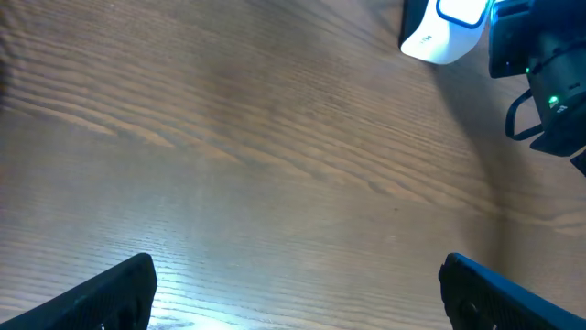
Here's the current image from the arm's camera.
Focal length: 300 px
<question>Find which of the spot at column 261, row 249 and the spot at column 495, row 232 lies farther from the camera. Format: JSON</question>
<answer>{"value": "spot at column 495, row 232"}</answer>
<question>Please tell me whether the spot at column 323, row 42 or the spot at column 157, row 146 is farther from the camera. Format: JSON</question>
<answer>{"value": "spot at column 323, row 42"}</answer>
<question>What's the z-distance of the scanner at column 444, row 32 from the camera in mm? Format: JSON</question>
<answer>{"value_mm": 370}</answer>
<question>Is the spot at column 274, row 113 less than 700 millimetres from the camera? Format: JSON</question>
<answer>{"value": true}</answer>
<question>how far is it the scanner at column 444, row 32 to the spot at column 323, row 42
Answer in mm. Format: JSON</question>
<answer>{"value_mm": 151}</answer>
